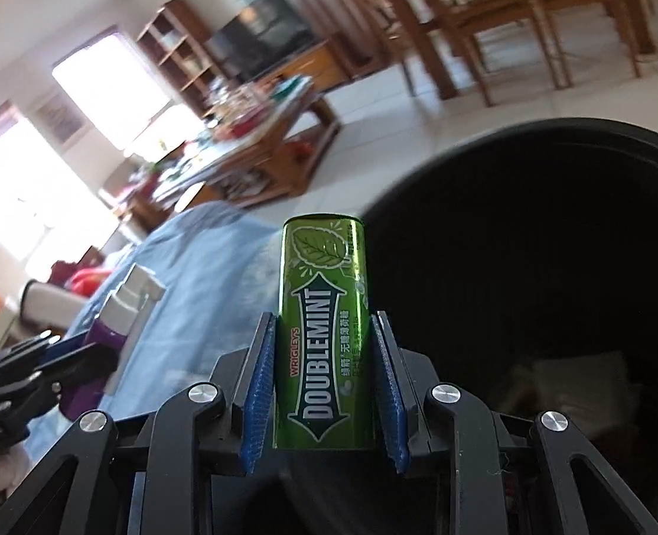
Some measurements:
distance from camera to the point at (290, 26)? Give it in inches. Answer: 119.6 in
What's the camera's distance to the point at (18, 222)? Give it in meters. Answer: 2.608 m
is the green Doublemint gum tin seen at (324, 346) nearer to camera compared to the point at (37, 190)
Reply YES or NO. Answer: YES
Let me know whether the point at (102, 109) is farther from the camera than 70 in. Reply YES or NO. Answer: YES
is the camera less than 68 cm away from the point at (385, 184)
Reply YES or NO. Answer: NO
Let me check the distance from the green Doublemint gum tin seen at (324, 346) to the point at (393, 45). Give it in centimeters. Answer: 232.4 cm
